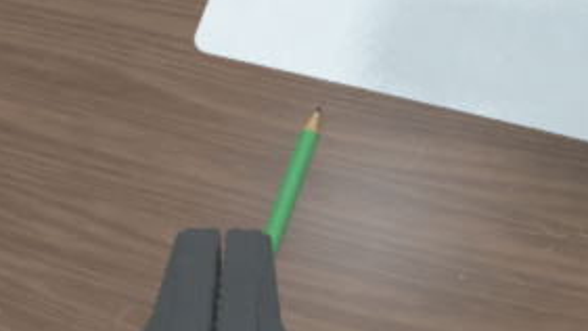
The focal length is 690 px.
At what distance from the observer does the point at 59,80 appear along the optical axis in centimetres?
42.3

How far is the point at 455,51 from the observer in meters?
0.411

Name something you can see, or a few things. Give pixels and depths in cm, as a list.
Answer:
- pen (291, 181): 38.2 cm

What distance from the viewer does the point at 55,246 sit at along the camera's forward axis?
388 millimetres

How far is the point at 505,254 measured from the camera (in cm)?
37.1

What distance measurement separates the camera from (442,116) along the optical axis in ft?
1.308

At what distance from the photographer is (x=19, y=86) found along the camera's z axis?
42.4 cm
